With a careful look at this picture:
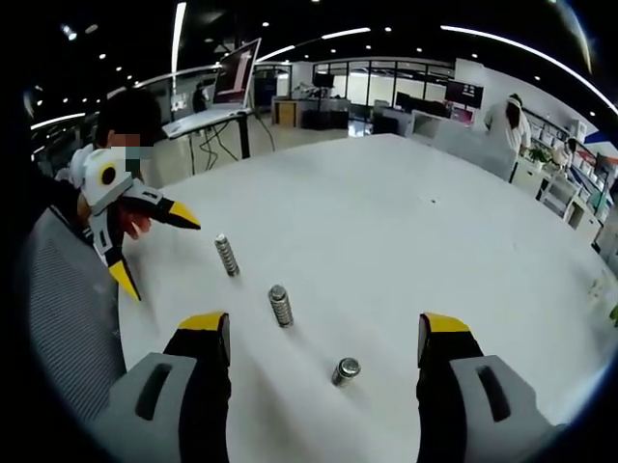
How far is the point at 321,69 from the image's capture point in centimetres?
466.6

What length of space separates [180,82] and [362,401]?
6148 millimetres

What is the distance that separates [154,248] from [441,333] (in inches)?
15.15

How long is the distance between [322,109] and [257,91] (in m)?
1.94

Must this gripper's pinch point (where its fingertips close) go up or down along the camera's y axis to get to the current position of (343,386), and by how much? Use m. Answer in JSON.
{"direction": "down", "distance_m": 0.073}

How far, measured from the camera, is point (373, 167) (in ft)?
1.81

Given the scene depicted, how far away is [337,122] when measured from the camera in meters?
4.25

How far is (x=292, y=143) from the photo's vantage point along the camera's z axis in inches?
126.07

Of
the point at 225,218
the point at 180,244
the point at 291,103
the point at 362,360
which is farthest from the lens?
the point at 291,103

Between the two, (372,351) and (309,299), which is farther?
(309,299)

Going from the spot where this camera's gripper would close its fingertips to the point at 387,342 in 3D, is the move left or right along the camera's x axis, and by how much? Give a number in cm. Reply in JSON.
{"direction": "right", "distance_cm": 6.6}

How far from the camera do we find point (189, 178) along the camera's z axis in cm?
49.6

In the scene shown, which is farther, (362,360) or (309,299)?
(309,299)

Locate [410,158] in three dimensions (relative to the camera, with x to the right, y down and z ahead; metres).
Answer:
(0.343, -0.256, 0.657)

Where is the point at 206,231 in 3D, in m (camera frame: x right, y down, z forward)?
(-0.183, 0.005, 0.307)

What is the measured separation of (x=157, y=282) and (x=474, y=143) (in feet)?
3.98

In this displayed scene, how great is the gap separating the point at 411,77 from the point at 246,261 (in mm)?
5068

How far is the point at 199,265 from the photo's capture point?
24.8 centimetres

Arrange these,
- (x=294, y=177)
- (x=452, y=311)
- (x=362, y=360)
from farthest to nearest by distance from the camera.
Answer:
1. (x=294, y=177)
2. (x=452, y=311)
3. (x=362, y=360)

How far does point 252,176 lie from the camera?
19.21 inches

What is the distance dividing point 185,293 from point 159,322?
0.05 meters

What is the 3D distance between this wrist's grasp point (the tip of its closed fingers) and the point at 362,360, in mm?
77

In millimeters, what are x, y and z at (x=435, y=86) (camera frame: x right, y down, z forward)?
(2506, -2999, 2957)

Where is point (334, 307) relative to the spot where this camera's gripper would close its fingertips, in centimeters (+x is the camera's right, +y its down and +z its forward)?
(1.5, 2.1, 8.1)

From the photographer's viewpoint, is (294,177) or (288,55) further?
(288,55)

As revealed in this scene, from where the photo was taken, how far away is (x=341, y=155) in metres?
0.62

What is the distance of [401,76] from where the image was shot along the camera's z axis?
135.26 inches
